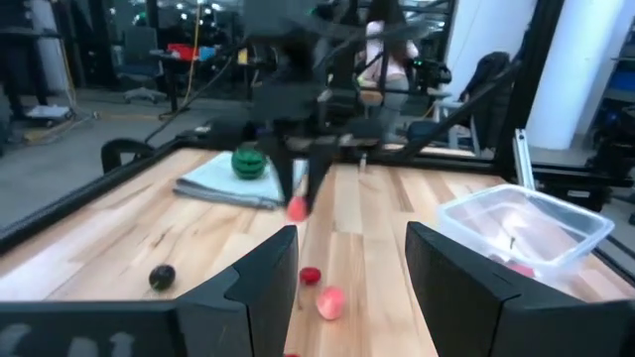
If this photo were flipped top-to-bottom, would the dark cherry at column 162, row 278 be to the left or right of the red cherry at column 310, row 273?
left
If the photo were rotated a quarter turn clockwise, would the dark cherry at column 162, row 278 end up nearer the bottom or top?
top
